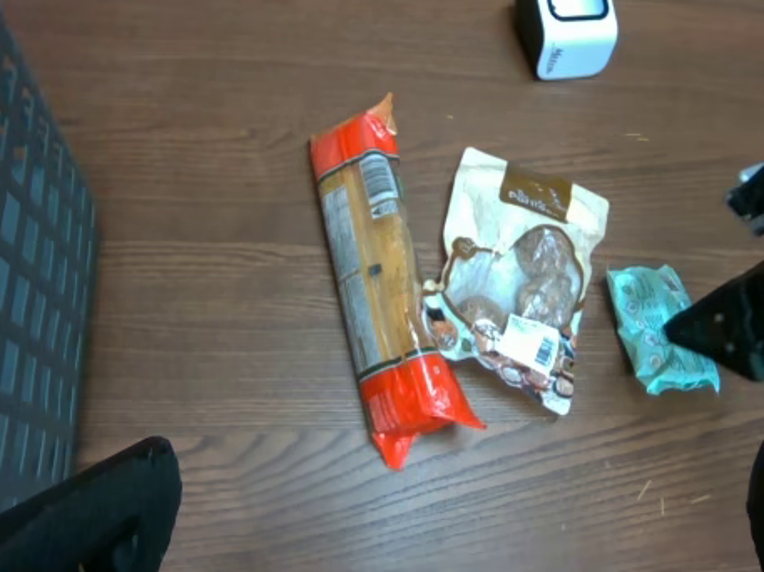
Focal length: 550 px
How far forward along the gripper's pointing direction does the grey plastic basket located at [5, 199] sit relative to the gripper's fingertips?
A. 7.0 cm
B. 30.2 cm
C. 11.4 cm
D. 18.5 cm
=> D. 18.5 cm
what sideways move puts the gripper in line with the grey plastic basket located at [5, 199]?
A. left by 22.4 cm
B. right by 22.4 cm
=> A. left by 22.4 cm
How far does the arm still need to advance before the fingertips are even with the orange-ended long packet located at [410, 388]?
A. 13.2 cm
B. 24.3 cm
=> B. 24.3 cm
Could you tell me how far to the left or right the small teal packet located at [647, 293] is from the fingers?
A. left by 17.0 cm
B. right by 17.0 cm
=> B. right by 17.0 cm
How much further along its pointing direction must the tool tip go to reach the level of the small teal packet located at [647, 293]?
A. 24.5 cm
B. 16.8 cm
C. 51.6 cm
D. 35.5 cm
=> D. 35.5 cm
